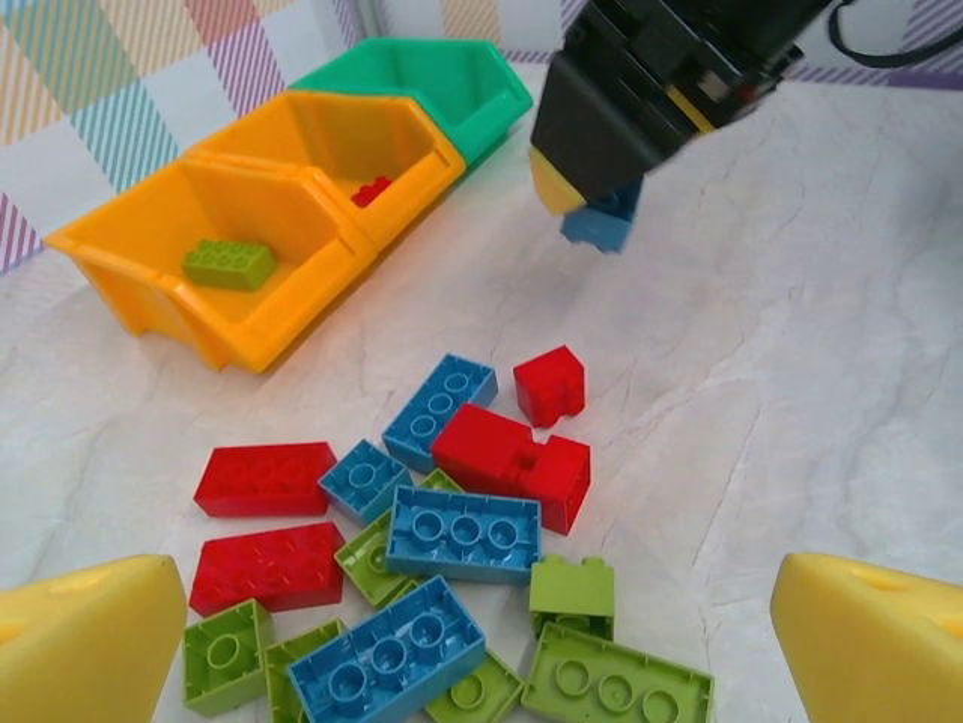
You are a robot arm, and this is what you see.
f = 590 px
To separate the blue brick located at x=459, y=380 from the lime green brick located at x=226, y=264 by inserting the gripper between them, on which side of the blue brick located at x=459, y=380 does it enter in the image, left or right?

left

Pulled directly away from the camera, would the red lego located at x=286, y=568 lead the way ahead of the lime green brick located at x=226, y=264?

no

If a divider were set up midway between the blue brick located at x=459, y=380 and the red lego located at x=286, y=568, which compartment would the blue brick located at x=459, y=380 end up in, from the camera's view: left or right?

right

For someone facing the lens head-on, which arm, right or left, could reach the lime green brick located at x=226, y=264 without crossing their body?

right

First claim: the red lego located at x=286, y=568 is nearer the camera than the lime green brick located at x=226, y=264. Second claim: the lime green brick located at x=226, y=264 is nearer the camera than the red lego located at x=286, y=568. Which is false, the second claim or the first claim?

the second claim

